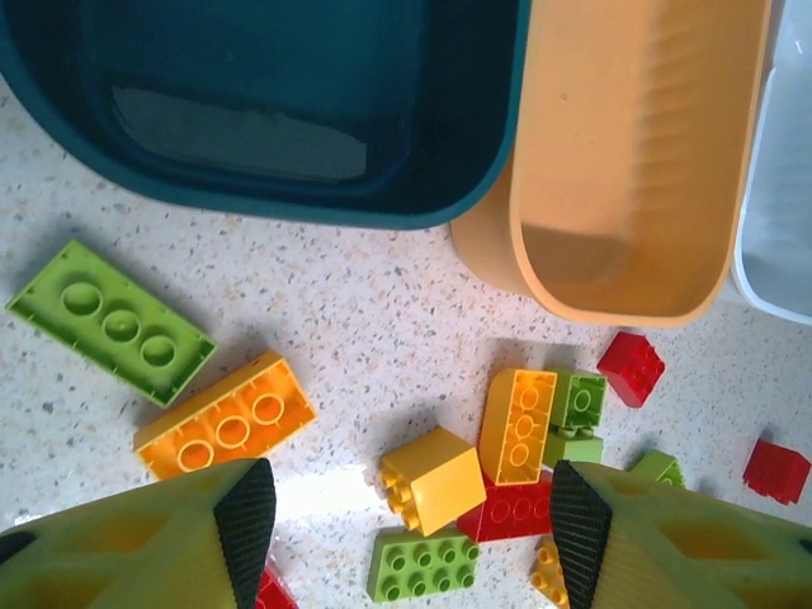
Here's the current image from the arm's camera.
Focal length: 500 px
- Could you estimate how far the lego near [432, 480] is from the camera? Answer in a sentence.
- The camera sees the lego near [432, 480] at a depth of 23.3cm.
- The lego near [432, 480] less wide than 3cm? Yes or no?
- No.
